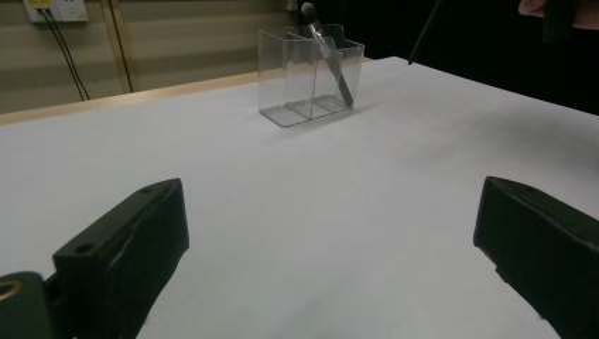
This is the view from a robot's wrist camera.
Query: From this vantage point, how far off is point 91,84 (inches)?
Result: 49.2 in
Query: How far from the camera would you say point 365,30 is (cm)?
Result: 131.6 cm
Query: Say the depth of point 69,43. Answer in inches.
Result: 45.0 in
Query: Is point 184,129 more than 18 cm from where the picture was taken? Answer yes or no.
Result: yes
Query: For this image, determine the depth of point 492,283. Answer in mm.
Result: 204 mm
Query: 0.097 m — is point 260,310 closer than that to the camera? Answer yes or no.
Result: no
